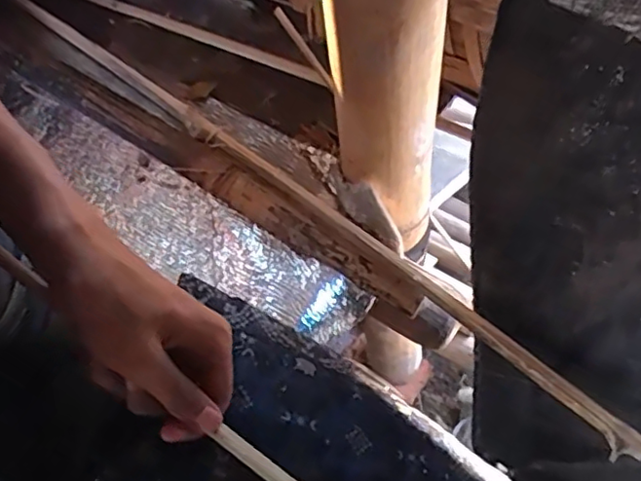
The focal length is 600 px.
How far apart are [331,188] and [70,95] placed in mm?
296

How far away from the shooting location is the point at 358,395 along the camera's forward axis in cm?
40.6

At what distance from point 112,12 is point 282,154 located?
29.4 cm

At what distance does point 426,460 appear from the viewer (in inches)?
15.55

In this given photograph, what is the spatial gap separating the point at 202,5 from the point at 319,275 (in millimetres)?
398

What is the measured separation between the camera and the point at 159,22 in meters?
0.70

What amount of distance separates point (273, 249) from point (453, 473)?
25.4 cm

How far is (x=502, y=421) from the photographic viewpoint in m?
0.57

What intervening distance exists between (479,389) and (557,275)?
0.20 metres

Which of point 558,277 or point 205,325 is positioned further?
point 558,277

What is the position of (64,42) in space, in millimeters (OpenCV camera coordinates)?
(-290, -224, 709)

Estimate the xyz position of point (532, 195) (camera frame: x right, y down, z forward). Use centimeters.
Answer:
(13.3, -2.8, 37.7)

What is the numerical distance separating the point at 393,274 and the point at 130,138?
0.31 metres

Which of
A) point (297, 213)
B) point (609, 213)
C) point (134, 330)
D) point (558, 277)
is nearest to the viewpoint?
point (134, 330)

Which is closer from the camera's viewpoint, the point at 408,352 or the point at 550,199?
the point at 550,199

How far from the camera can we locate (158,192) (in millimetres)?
606

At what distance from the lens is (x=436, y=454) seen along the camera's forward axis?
0.40m

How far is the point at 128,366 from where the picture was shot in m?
0.31

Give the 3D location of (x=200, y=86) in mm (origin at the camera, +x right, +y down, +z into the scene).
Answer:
(-132, -170, 683)

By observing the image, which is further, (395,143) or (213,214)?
(213,214)

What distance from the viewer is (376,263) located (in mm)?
529

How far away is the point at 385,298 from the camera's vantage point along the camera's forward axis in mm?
526

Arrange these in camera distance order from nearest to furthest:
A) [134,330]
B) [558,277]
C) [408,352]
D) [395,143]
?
[134,330]
[558,277]
[395,143]
[408,352]
